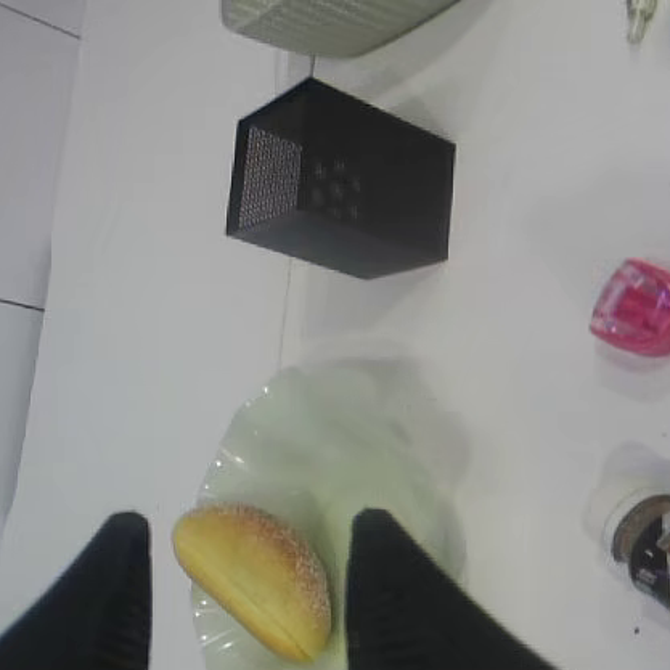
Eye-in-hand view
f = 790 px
Set down on a tray, which would leave less free space on it, the pen holder at <339, 185> or the pink sharpener? the pen holder
At the same distance, could all of the pink sharpener be captured in a frame sized to just contain the pen holder at <339, 185>? yes
